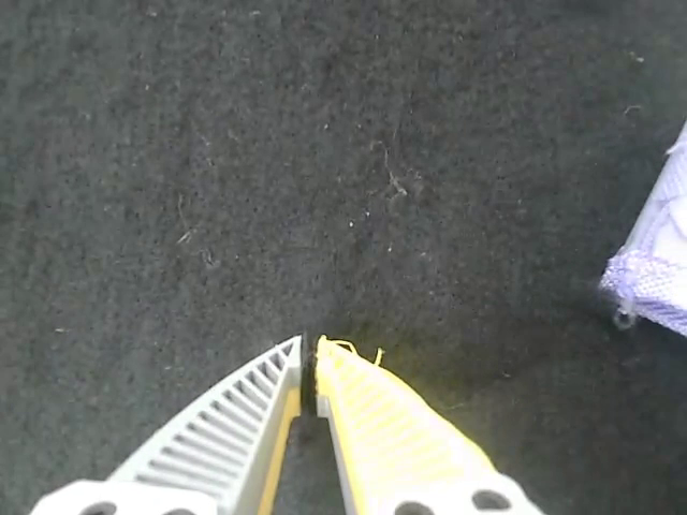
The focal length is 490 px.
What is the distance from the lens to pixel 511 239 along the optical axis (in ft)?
0.52

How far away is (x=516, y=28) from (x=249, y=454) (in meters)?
0.16

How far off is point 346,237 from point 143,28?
106 millimetres

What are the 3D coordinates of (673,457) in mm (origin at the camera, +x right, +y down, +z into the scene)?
(105, 62, 148)

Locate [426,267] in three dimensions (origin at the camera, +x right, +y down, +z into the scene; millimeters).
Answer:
(31, 5, 160)

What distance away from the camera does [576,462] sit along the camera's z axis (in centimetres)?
14.9

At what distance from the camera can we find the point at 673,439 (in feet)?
0.49

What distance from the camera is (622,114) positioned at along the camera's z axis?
0.531 feet

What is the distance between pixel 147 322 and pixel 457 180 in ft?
0.38

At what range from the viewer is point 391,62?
0.17 m

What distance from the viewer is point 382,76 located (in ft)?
0.56

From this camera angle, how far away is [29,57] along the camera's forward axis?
0.582 feet

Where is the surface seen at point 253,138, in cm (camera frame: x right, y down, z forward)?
(-2.7, -4.0, 17.0)

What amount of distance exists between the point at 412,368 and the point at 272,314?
49 mm

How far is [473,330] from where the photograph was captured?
6.17 inches

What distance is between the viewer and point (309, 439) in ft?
0.51

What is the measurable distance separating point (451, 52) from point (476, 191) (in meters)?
0.05

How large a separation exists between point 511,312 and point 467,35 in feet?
0.31
